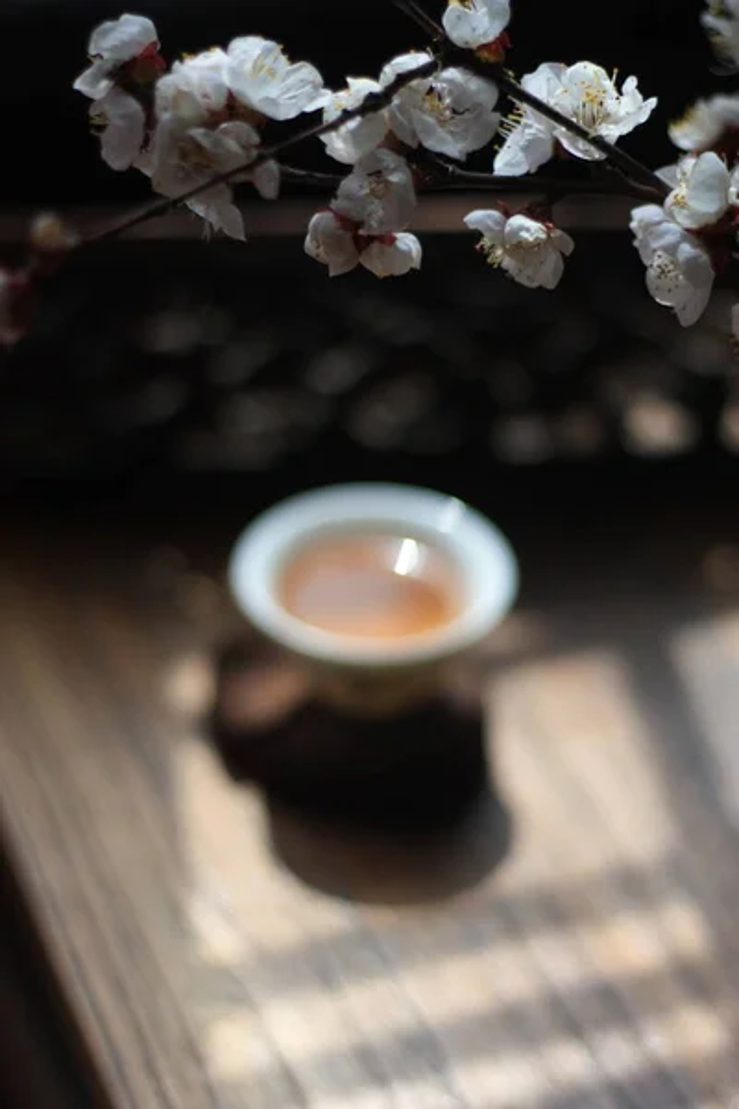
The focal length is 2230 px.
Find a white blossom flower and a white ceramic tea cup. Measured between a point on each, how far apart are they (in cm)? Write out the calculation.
White blossom flower: at (577, 106), depth ≈ 36.1 cm
White ceramic tea cup: at (374, 655), depth ≈ 56.3 cm
Gap across the image ≈ 10.3 cm
Depth gap = 56.3 - 36.1 = 20.2 cm
Distance = √(gap across the image² + depth gap²) = √(10.3² + 20.2²) = 22.7 cm
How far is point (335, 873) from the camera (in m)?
0.564
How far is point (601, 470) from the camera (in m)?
0.738
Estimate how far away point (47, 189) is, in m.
0.668
